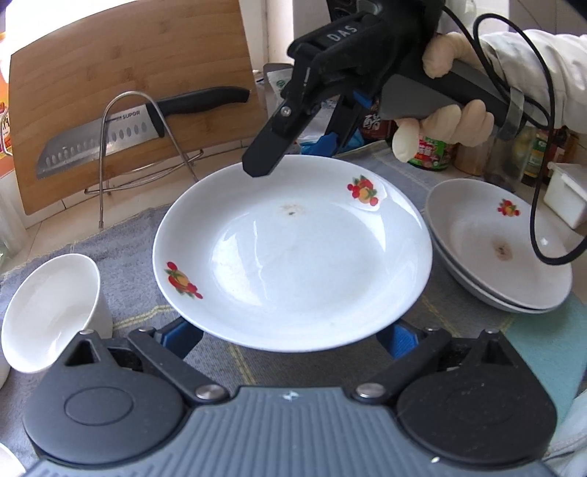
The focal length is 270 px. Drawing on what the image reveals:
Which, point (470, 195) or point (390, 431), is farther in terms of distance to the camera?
point (470, 195)

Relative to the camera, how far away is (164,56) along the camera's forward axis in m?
0.26

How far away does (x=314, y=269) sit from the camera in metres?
0.18

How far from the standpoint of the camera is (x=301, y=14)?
33.6 centimetres

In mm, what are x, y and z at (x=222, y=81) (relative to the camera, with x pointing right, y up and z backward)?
(-88, 215, -303)

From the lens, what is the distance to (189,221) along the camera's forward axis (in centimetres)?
18.2

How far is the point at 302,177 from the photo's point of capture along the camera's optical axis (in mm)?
223

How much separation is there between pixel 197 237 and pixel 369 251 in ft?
0.39

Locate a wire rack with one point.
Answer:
(167, 128)

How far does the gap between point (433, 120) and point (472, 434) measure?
7.01 inches

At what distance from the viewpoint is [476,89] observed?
5.19 inches

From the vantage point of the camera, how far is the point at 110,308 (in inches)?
7.98

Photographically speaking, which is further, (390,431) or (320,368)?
(320,368)

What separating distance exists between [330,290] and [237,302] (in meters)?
0.06

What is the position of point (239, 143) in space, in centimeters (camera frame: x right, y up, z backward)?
(-8.8, 17.6, -43.7)

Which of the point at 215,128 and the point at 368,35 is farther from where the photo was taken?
the point at 215,128

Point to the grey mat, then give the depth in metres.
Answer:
(120, 250), 0.257 metres

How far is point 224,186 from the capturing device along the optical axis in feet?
0.67

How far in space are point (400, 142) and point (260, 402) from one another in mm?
174

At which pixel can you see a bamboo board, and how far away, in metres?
(128, 66), 0.245 metres

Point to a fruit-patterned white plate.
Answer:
(293, 252)
